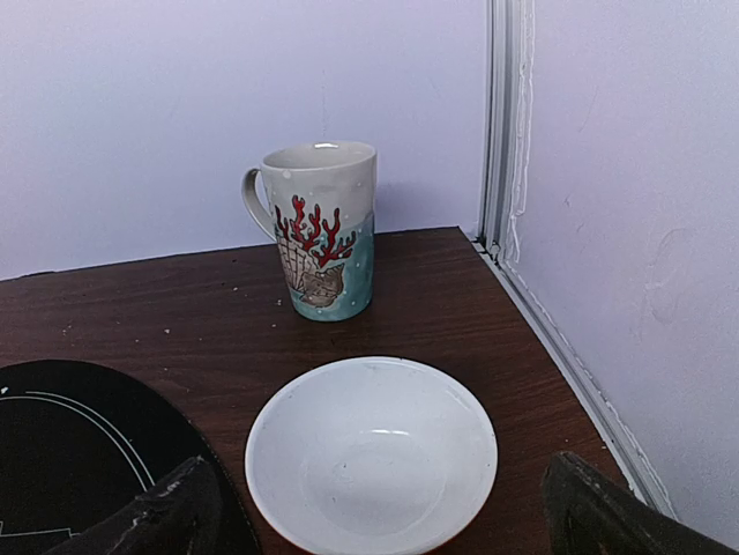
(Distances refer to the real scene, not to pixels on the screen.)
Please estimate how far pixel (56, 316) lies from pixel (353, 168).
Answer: Best guess: 0.387 m.
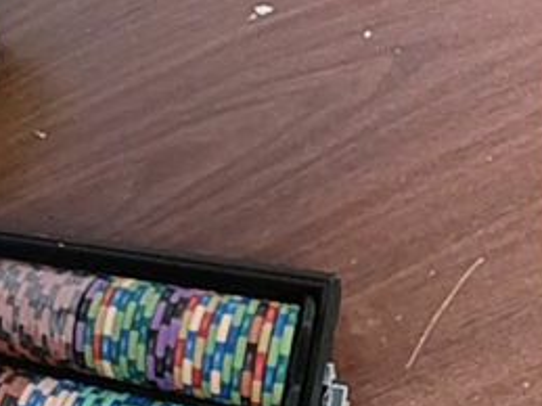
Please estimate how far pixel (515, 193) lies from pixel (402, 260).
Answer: Best guess: 0.058 m.
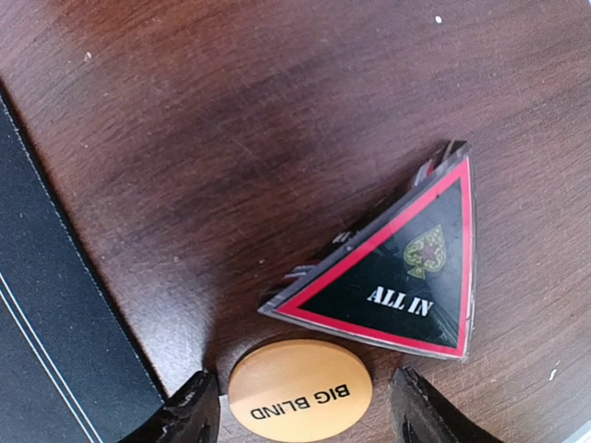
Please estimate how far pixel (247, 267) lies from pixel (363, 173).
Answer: Best guess: 0.039 m.
